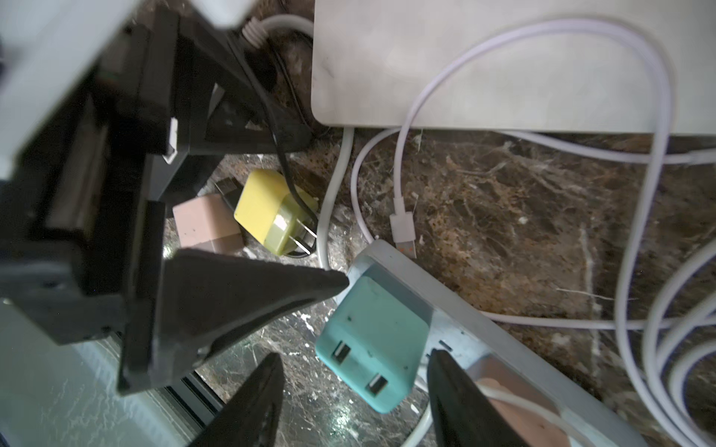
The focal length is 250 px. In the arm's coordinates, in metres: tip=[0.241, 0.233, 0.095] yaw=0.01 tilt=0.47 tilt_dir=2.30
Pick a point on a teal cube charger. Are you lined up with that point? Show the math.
Teal cube charger: pixel (374, 336)
Spot straight below the gripper: (364, 352)
Gap right in the image ≈ 0.003 m
Gap up in the image ≈ 0.005 m
Image right, in the arm's axes = (cos(yaw), sin(yaw)) = (cos(0.01), sin(0.01)) = (1.000, 0.010)
Image up, in the arm's axes = (-sin(yaw), cos(yaw)) = (-0.010, 1.000)
Move = gap right × image right + gap up × image up = 0.003 × (1.000, 0.010) + 0.005 × (-0.010, 1.000) = (0.003, 0.005) m
New position = tip + move = (0.241, 0.233) + (0.003, 0.005) = (0.244, 0.238) m
Length of the move = √(0.003² + 0.005²) = 0.006 m
Lined up (within 0.02 m)? 0.006 < 0.02, so yes
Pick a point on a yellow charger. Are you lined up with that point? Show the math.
Yellow charger: pixel (274, 219)
Spot straight below the gripper: (364, 352)
Gap right in the image ≈ -0.075 m
Gap up in the image ≈ 0.044 m
Image right, in the arm's axes = (cos(yaw), sin(yaw)) = (cos(0.01), sin(0.01)) = (1.000, 0.010)
Image up, in the arm's axes = (-sin(yaw), cos(yaw)) = (-0.010, 1.000)
Move = gap right × image right + gap up × image up = -0.075 × (1.000, 0.010) + 0.044 × (-0.010, 1.000) = (-0.075, 0.043) m
New position = tip + move = (0.241, 0.233) + (-0.075, 0.043) = (0.166, 0.276) m
Length of the move = √((-0.075)² + 0.043²) = 0.086 m
Lined up (within 0.02 m)? 0.086 ≥ 0.02, so no
